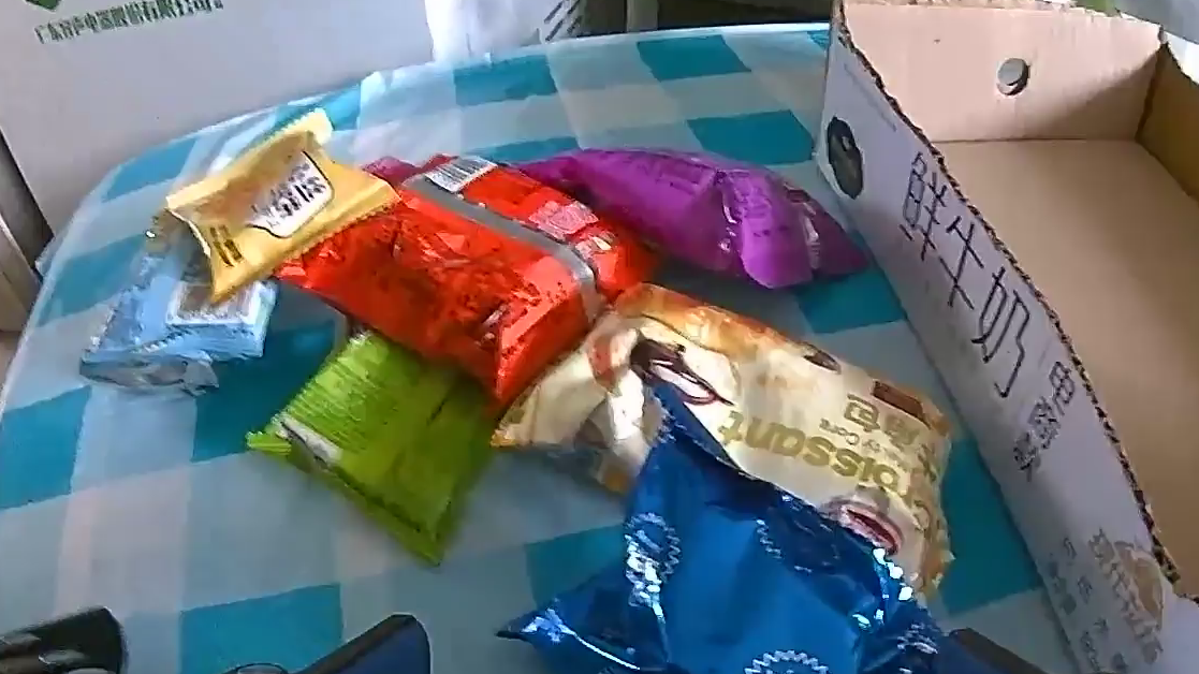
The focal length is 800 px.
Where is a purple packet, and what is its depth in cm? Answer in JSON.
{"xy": [710, 210], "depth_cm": 24.4}
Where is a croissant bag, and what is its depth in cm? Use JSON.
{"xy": [763, 393], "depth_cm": 20.5}
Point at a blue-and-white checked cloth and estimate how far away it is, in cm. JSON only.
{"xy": [173, 607], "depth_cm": 20.5}
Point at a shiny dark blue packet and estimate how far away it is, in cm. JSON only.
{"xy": [742, 650], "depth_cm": 14.9}
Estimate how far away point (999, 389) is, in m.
0.223
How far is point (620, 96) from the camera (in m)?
0.402
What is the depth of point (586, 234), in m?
0.249
